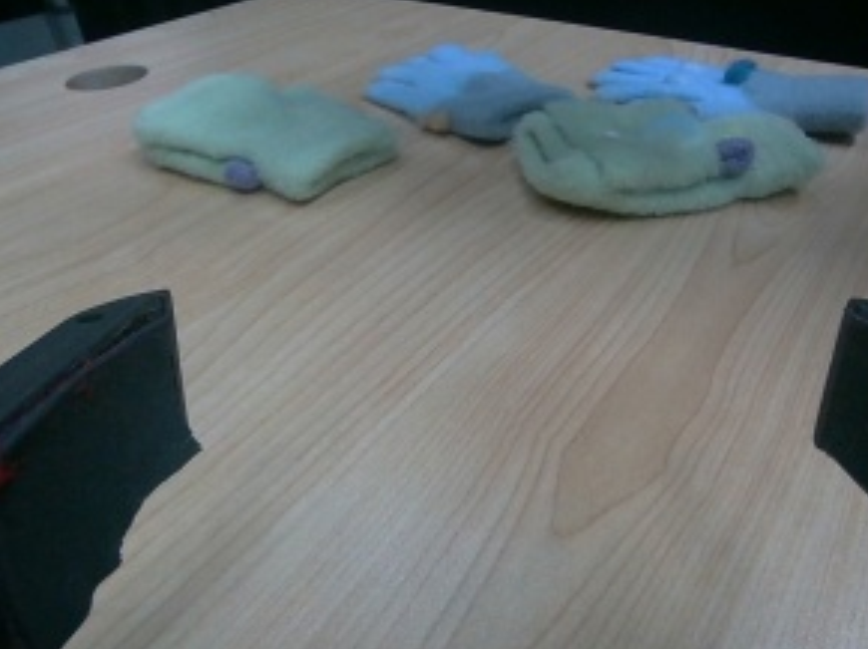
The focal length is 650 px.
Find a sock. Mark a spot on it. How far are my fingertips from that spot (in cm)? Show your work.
Where the fingertips would meet: at (495, 339), depth ≈ 11.4 cm
Sock: at (246, 136), depth ≈ 28.1 cm
Ahead = object depth - fingertip depth = 28.1 - 11.4 = 16.7 cm
Right of the fingertips ≈ -9.3 cm
Down from the fingertips ≈ -7.7 cm
Total distance = √(ahead² + right² + down²) = √(16.7² + (-9.3)² + (-7.7)²) = 20.6 cm
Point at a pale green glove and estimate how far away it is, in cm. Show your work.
Pixel: (639, 160)
Edge pixels: (519, 157), (821, 157)
Size in pixels = 821 - 519 = 302 px
Real size ≈ 11.9 cm
Distance = focal length · real size / size in pixels = 650 · 11.9 / 302 = 25.6 cm
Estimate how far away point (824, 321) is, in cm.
19.9
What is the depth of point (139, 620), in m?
0.131
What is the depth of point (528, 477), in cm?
15.6
